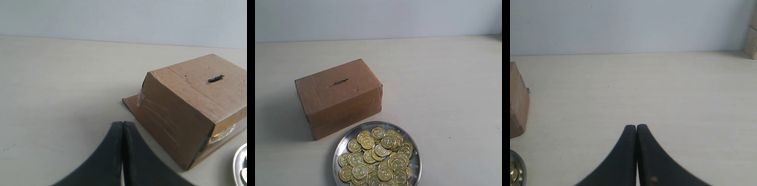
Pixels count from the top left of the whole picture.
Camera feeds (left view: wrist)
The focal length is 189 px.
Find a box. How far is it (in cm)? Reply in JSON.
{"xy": [193, 112], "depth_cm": 26.2}
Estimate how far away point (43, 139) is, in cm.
31.9
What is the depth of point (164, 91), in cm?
29.8
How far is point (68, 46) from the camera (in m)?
0.62
